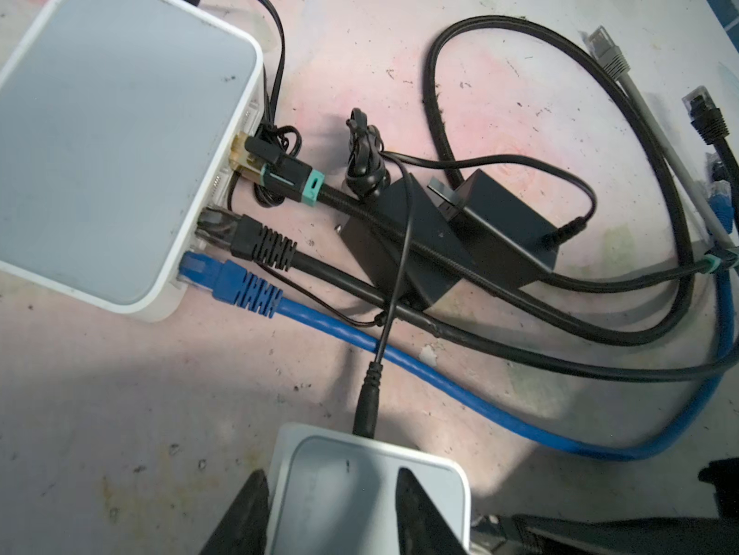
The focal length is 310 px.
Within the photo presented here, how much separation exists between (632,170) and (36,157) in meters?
0.356

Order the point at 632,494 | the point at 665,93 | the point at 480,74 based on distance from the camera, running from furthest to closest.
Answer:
the point at 665,93 → the point at 480,74 → the point at 632,494

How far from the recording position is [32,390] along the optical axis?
0.279 feet

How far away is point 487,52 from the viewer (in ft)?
0.817

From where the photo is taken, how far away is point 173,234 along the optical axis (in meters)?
0.092

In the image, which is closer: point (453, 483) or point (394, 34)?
point (453, 483)

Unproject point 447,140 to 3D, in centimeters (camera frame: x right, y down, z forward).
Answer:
(4.4, -7.3, 19.5)

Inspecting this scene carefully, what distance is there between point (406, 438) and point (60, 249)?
13.8 cm

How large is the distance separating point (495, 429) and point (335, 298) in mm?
96

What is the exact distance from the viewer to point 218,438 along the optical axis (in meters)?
0.103

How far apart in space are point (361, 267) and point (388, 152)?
6.6 centimetres

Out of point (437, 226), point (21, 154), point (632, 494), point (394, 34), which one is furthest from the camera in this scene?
point (394, 34)

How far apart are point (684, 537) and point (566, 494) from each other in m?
0.046

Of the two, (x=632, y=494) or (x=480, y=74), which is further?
(x=480, y=74)

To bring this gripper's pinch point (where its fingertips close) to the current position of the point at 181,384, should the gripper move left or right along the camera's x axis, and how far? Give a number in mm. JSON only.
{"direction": "left", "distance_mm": 56}

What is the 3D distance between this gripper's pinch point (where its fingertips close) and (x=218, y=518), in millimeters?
44

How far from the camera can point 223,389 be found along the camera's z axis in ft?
0.355

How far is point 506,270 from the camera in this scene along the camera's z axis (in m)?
0.154

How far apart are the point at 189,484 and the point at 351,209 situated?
0.358ft

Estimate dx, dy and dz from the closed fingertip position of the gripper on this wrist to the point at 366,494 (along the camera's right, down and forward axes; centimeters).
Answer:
(1.1, 0.7, 0.8)

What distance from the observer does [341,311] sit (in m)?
0.137

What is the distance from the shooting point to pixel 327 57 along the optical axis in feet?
0.607

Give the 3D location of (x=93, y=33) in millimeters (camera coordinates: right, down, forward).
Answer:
(-92, -76, 99)

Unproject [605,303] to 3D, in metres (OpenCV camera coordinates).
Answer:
(0.143, 0.016, 0.211)

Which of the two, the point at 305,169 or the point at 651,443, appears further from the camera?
the point at 651,443

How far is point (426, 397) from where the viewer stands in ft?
0.463

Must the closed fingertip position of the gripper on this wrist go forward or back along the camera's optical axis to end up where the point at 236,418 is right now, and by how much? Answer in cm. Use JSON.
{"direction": "forward", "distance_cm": 1.8}
